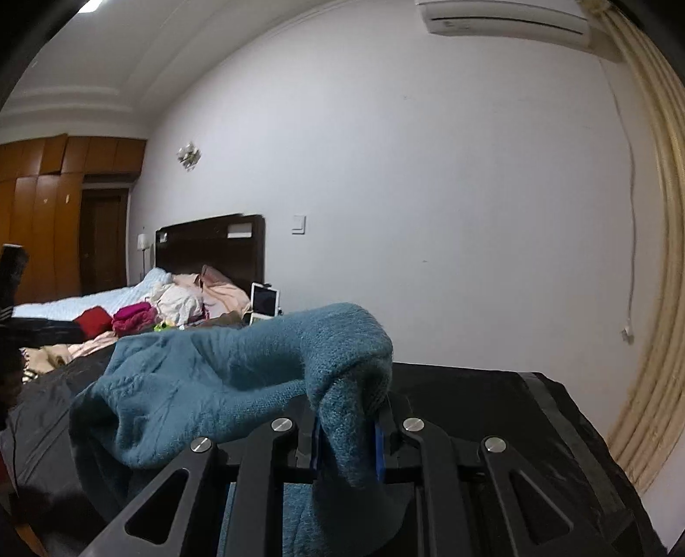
- Is the spot at pixel (488, 335) at a shallower depth than the spot at pixel (149, 156)? Yes or no?
- Yes.
- Please tell me the depth of the spot at pixel (216, 225) as seen from the camera.
- About 161.3 centimetres.
- Report the point-to-point distance between the spot at pixel (414, 322) and the spot at pixel (315, 196).
- About 73.4 centimetres.
- Which is closer to where the photo was taken from, the spot at pixel (462, 232) or the spot at pixel (315, 196)?
- The spot at pixel (462, 232).
- Do you think the spot at pixel (528, 330) or the spot at pixel (414, 322) is closer to the camera?
- The spot at pixel (528, 330).
- How far would I have to move to get from the spot at pixel (528, 330) to the spot at pixel (488, 335) in a straight line?
- About 16.3 centimetres.
